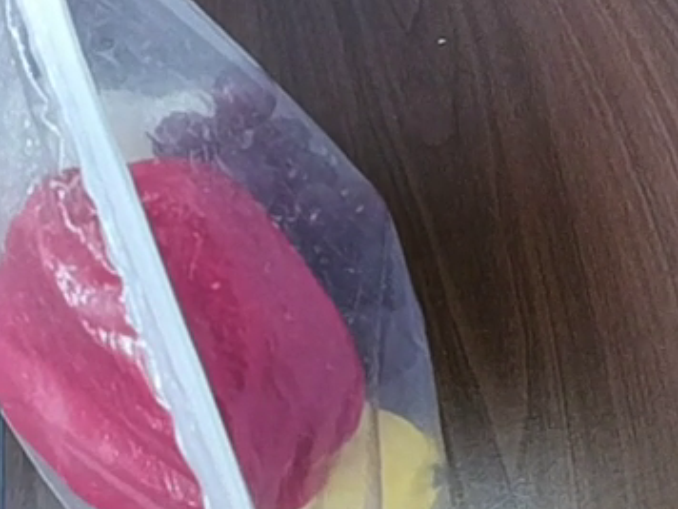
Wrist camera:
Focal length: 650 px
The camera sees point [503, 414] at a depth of 11.6 inches.
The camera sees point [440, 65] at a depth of 14.9 inches.
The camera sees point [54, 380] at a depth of 4.8 inches.
